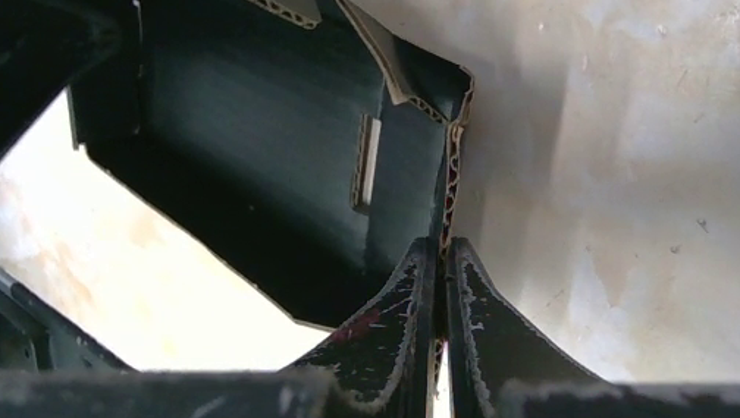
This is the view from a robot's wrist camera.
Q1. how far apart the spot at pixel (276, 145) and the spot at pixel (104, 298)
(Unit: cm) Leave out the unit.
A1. 17.7

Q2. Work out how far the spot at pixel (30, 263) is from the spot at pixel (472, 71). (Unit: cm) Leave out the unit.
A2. 33.0

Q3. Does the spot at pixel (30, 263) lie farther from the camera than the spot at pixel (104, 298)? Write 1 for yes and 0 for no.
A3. 1

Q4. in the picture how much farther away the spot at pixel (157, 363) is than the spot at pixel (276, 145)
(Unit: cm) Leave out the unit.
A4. 11.0

